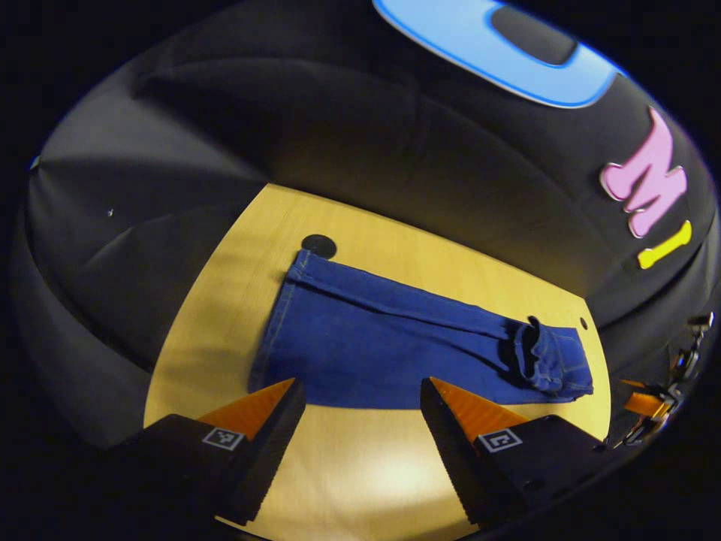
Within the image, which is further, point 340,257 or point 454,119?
point 340,257

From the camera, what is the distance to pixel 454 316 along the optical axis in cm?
35.0

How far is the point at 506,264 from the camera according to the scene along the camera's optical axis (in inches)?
20.88

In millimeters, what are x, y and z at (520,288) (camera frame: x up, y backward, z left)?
(-47, -491, -388)

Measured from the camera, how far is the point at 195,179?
0.30 metres

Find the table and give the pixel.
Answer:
(366,466)

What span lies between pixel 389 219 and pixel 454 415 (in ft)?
1.39

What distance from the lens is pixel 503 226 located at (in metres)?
0.40

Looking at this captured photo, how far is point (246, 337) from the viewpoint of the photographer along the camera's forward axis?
246mm

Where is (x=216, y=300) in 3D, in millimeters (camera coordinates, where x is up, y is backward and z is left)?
(-42, -260, 180)

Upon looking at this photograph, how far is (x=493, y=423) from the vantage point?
7.4cm

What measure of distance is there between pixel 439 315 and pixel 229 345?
291mm

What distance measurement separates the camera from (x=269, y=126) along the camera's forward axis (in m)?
0.27

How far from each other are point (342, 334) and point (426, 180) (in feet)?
0.94

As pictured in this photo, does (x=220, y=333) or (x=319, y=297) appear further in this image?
(x=319, y=297)

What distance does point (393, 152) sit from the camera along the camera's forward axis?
0.30 meters

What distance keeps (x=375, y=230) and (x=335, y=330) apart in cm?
22.9
